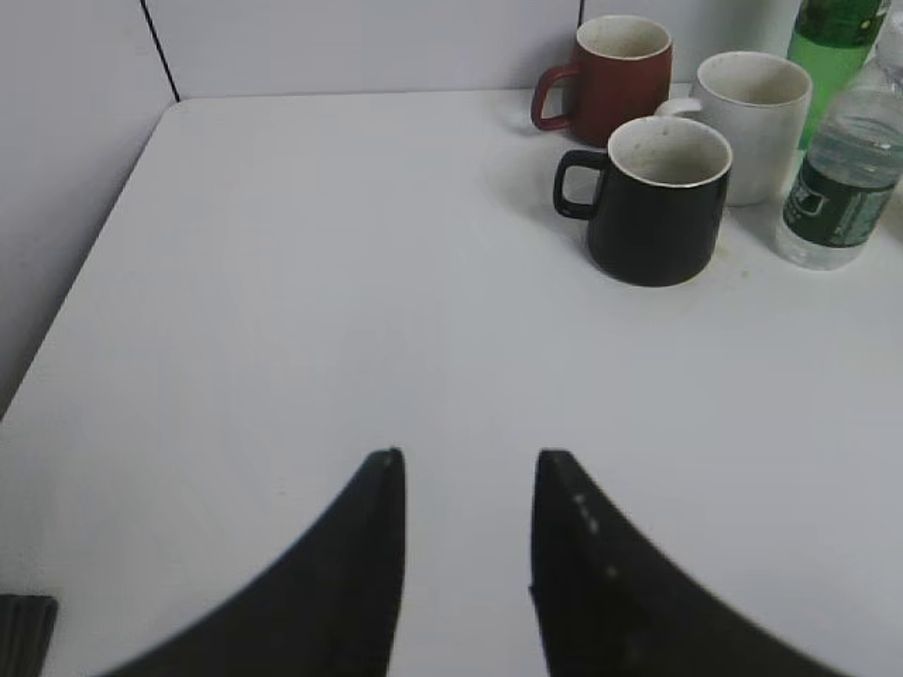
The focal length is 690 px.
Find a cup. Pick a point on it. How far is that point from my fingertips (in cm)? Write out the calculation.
Where the fingertips would meet: at (467, 520), depth: about 12.0 cm
Cup: at (618, 66), depth: about 55.8 cm
Ahead = object depth - fingertip depth = 55.8 - 12.0 = 43.8 cm
Right of the fingertips: about 13.1 cm
Down from the fingertips: about -23.4 cm
Distance = sqrt(ahead^2 + right^2 + down^2) = sqrt(43.8^2 + 13.1^2 + (-23.4)^2) = 51.4 cm
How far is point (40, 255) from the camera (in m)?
0.53
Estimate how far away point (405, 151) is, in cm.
61.7
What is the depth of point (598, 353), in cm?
44.7
